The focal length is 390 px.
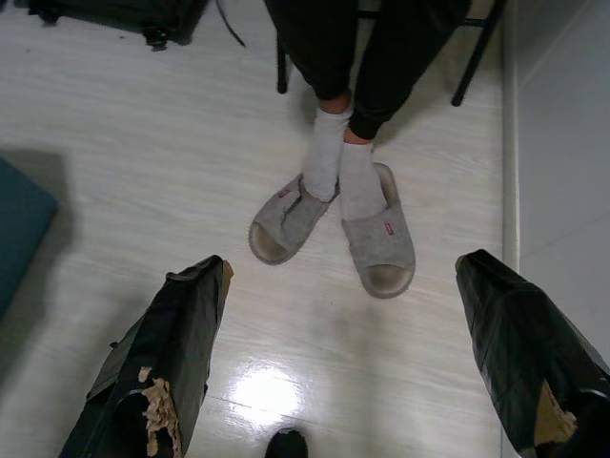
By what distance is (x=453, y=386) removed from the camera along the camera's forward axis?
2.137 ft

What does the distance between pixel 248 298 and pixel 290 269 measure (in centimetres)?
9.2

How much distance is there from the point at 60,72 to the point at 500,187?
1009 mm

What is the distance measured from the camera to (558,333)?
6.9 cm

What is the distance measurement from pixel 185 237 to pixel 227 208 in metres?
0.098

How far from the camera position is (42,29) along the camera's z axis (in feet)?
3.085

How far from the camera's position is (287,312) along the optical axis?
0.696 m

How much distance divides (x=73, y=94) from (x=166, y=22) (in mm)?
268

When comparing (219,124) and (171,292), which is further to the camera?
(219,124)

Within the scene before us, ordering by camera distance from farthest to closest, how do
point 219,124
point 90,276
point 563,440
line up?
point 219,124 > point 90,276 > point 563,440

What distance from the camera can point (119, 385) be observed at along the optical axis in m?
0.061

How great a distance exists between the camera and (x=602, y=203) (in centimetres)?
49.0

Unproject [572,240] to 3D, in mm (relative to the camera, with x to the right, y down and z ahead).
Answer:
(374, 22, 536)

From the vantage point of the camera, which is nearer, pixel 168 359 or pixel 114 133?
pixel 168 359

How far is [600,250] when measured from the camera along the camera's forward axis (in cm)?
48.0

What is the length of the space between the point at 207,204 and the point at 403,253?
0.391 m

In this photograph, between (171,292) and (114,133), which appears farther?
(114,133)

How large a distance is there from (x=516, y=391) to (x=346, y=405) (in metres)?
0.628

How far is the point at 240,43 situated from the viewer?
3.033 feet

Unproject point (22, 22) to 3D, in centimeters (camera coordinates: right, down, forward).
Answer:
(-67.9, -49.1, 94.7)

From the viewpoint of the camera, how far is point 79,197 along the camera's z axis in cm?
80.4

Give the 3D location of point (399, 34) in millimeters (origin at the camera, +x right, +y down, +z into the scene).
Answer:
(129, -253, 516)

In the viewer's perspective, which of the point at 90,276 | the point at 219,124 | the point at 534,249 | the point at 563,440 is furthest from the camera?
the point at 219,124
